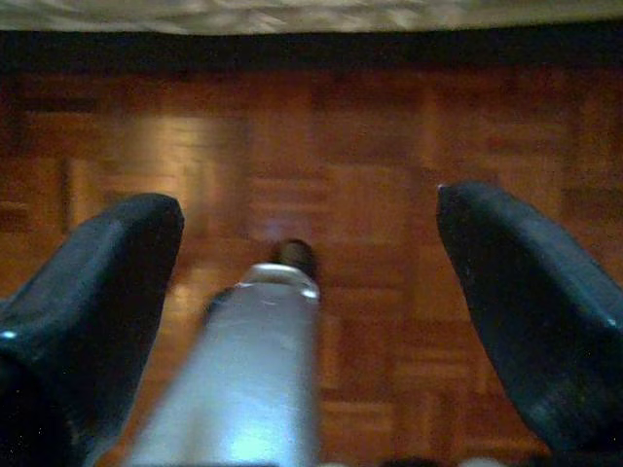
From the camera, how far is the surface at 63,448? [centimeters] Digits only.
6.0

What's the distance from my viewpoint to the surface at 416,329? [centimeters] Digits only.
65.8

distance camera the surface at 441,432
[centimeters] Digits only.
67.7

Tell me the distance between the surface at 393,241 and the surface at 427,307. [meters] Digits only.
0.126

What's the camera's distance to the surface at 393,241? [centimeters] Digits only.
64.7

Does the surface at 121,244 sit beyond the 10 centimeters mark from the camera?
no

